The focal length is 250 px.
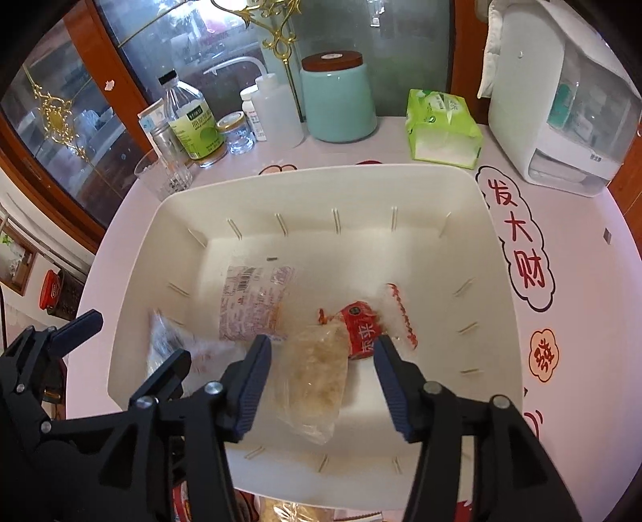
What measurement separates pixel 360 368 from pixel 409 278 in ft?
0.318

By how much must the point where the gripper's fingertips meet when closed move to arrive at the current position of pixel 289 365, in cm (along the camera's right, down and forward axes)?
(-2.7, 3.2, 5.1)

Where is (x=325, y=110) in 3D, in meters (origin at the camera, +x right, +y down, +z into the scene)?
(0.005, -0.237, 0.292)

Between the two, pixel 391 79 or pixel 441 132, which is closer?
pixel 441 132

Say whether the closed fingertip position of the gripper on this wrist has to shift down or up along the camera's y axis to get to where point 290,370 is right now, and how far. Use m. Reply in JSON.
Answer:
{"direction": "down", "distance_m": 0.035}

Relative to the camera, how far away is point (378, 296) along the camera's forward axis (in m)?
0.228

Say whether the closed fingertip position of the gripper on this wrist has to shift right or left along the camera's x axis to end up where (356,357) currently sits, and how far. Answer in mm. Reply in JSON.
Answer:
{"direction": "right", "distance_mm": 27}

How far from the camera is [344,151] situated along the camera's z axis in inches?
13.15

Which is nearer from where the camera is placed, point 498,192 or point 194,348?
point 194,348

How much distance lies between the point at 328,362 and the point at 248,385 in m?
0.100

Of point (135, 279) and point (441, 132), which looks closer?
point (135, 279)

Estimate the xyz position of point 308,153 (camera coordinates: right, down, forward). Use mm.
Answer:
(-21, -189, 345)

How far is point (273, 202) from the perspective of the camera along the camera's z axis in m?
0.232

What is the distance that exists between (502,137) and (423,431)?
0.427 m

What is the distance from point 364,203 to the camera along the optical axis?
226 millimetres

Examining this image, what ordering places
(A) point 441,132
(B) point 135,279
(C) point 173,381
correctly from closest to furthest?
(C) point 173,381 → (B) point 135,279 → (A) point 441,132

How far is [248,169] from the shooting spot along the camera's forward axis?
35.6 centimetres

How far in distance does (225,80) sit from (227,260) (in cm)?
35.3

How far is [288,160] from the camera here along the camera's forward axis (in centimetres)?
34.6

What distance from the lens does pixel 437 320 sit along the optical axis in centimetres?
20.8

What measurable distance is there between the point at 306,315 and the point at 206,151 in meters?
0.342

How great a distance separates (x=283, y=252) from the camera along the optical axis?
26.8 cm

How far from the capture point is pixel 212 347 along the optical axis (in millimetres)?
203

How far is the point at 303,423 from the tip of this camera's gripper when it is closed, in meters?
0.083

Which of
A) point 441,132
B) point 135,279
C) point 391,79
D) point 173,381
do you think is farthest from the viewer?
point 391,79

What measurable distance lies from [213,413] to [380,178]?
0.668 feet

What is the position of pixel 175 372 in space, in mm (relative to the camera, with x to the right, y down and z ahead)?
(-78, 51, 107)
